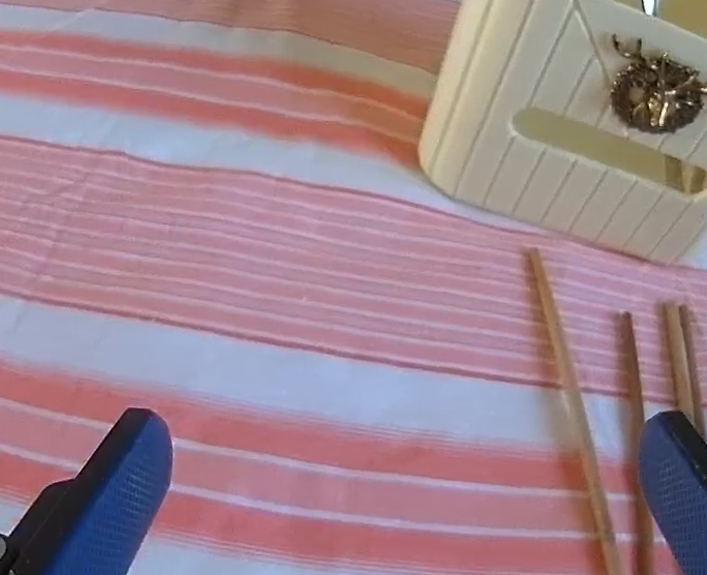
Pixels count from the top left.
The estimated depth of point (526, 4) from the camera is 20.8 cm.
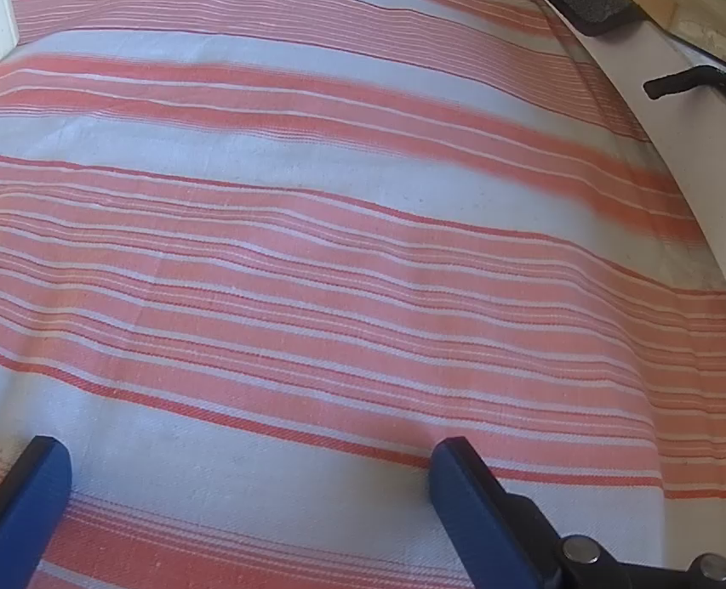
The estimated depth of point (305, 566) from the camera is 9.9 cm.
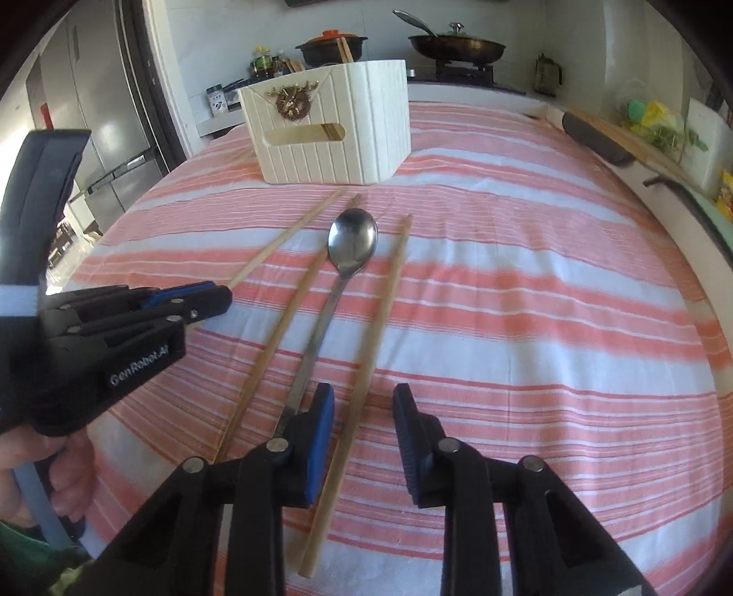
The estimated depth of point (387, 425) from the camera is 11.6 cm.
